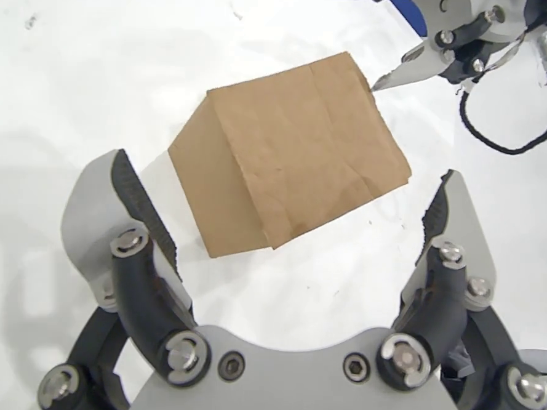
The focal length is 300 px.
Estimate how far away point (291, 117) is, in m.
0.147
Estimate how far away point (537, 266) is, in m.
2.550
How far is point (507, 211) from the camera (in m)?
2.455
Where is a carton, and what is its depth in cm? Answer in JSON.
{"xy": [304, 138], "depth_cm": 14.6}
